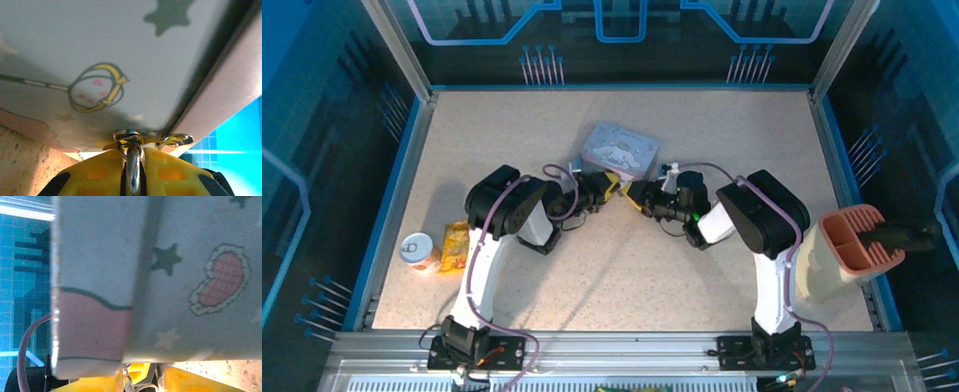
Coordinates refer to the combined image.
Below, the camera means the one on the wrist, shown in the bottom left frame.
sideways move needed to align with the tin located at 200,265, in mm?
Looks like 13 millimeters to the right.
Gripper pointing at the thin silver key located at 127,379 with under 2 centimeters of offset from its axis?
No
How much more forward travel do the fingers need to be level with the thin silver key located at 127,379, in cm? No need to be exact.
Around 3 centimeters forward.
